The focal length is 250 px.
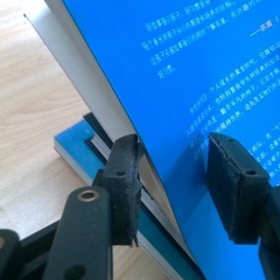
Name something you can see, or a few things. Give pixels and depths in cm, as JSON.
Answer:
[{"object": "cover", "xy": [260, 70], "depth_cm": 15.2}]

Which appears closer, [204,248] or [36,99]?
[204,248]

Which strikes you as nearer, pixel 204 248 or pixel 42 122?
pixel 204 248

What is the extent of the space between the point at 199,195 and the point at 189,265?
4.25 inches

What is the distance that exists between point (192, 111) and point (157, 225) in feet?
0.342

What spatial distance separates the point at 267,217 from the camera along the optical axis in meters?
0.068

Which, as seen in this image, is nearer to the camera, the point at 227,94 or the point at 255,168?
the point at 255,168

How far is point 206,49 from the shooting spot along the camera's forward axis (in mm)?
138

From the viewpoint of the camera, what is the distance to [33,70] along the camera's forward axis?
0.283m

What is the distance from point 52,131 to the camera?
0.835ft

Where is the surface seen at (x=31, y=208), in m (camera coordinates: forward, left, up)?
(0.216, 0.092, -0.058)

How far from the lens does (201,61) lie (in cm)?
13.7

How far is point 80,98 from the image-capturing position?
0.280 meters

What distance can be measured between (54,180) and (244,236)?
0.190 meters

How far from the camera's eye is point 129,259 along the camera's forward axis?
215mm

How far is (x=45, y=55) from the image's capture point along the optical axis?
29.8 centimetres

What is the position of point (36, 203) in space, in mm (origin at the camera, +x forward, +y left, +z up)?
(219, 88, -54)
